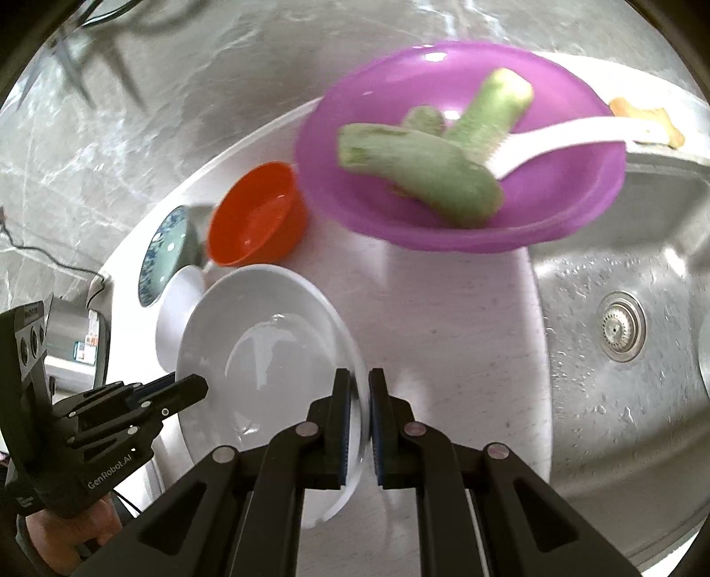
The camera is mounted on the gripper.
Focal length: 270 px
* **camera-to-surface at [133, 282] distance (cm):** 40.7
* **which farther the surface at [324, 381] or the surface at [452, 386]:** surface at [452, 386]
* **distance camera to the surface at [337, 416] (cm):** 8.5
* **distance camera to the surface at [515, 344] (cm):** 16.5
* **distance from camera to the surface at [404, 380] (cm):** 19.3
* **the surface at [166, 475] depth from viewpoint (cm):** 27.0
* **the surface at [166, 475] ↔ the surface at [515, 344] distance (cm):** 47.2
